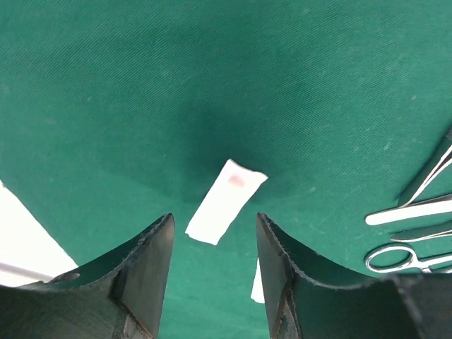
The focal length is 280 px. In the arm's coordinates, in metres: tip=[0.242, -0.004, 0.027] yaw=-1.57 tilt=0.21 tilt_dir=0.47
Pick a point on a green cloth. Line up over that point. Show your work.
Green cloth: pixel (131, 99)
Spot straight below the gripper: (218, 199)
Gap right in the picture ≈ -0.039 m
Gap up in the picture ≈ 0.059 m
Picture right, in the arm's axes = (cos(yaw), sin(yaw)) = (cos(-1.57), sin(-1.57)) = (0.001, -1.000)
Picture up, in the arm's axes = (-sin(yaw), cos(yaw)) = (1.000, 0.001)
Move = gap right × picture right + gap up × picture up = -0.039 × (0.001, -1.000) + 0.059 × (1.000, 0.001) = (0.059, 0.039) m
Goal = tip + move = (0.242, -0.004) + (0.059, 0.039) = (0.301, 0.035) m
Length of the move = √(0.059² + 0.039²) = 0.071 m
Lined up already (within 0.02 m)? 0.071 ≥ 0.02, so no
